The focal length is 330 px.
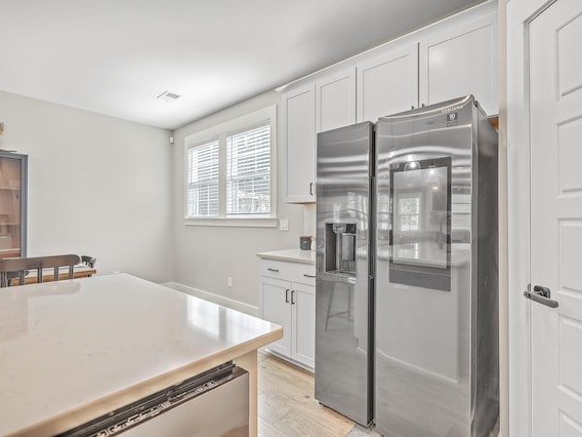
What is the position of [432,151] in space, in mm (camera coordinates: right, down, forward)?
(727, -343, 1663)

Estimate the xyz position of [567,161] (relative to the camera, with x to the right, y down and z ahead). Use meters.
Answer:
(1.11, -0.23, 1.28)

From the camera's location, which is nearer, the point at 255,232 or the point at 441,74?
the point at 441,74

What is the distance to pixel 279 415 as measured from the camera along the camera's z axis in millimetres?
2111

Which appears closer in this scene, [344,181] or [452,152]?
[452,152]

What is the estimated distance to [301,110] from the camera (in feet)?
9.80

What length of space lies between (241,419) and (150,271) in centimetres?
485

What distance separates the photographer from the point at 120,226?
16.0ft

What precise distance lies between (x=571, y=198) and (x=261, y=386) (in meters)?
2.22

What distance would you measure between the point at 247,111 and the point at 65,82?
6.42 feet

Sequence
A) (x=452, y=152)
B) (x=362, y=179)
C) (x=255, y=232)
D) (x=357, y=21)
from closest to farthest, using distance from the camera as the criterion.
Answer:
(x=452, y=152) → (x=362, y=179) → (x=357, y=21) → (x=255, y=232)

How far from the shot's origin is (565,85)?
129 cm

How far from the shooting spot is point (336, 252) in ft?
7.36

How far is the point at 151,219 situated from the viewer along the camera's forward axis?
17.2 feet

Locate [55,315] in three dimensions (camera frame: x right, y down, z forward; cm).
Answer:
(-74, 31, 108)

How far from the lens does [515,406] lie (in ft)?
5.00

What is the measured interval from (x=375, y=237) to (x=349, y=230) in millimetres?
231

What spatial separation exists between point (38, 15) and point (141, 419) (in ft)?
10.1

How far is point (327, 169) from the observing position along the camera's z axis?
2206mm

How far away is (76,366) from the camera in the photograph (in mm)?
721

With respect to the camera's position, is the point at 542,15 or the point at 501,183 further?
the point at 501,183

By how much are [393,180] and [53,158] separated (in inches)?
171

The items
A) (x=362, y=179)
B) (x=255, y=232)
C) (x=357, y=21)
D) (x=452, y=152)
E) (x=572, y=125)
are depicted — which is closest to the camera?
(x=572, y=125)
